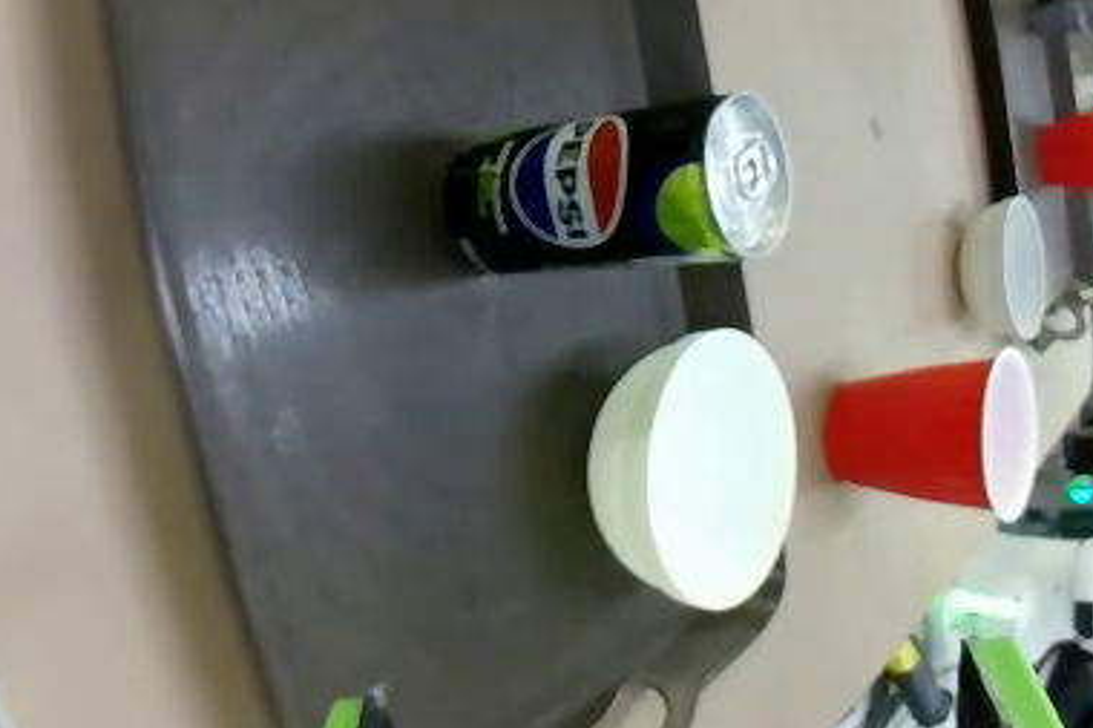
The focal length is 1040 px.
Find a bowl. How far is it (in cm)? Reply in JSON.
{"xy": [694, 464], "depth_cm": 39.8}
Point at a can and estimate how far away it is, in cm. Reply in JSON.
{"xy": [605, 188], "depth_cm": 31.5}
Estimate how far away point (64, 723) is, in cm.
24.3
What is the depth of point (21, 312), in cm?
24.6
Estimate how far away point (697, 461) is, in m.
0.40
